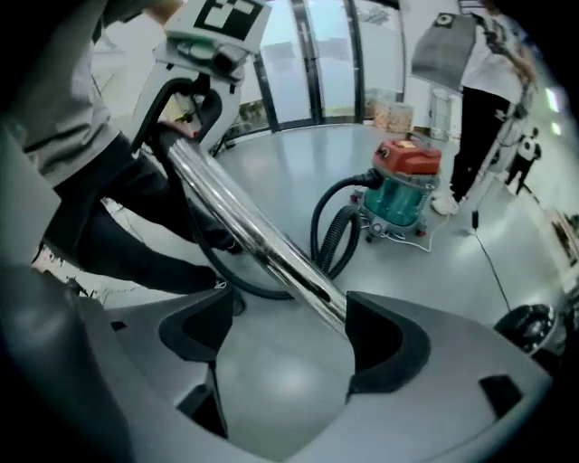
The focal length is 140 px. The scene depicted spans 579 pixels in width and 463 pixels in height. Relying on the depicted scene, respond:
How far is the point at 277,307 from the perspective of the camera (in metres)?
0.543

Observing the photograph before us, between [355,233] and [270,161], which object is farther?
[270,161]

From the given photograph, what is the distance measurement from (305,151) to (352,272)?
1425 millimetres

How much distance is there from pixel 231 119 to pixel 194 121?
8.460ft

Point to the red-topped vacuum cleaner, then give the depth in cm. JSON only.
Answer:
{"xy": [403, 181], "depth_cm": 41.1}

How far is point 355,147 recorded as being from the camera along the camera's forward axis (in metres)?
1.396

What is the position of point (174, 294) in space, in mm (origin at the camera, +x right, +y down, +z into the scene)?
(-670, 415, 641)

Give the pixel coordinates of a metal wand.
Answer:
(263,244)

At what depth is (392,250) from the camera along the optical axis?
23.28 inches

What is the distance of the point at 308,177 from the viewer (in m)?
1.110

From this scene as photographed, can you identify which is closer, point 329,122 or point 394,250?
point 394,250

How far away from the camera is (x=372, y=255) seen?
60.0cm

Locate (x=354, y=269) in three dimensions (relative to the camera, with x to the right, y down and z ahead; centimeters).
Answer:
(32.1, 20.0, 58.0)

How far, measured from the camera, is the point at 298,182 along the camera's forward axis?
1.088m

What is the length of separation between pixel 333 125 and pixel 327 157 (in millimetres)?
1535

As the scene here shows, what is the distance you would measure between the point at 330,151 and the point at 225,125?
5.140 feet

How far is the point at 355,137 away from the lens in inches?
64.15

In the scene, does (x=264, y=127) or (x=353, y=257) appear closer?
(x=353, y=257)

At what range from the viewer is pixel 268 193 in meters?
1.061
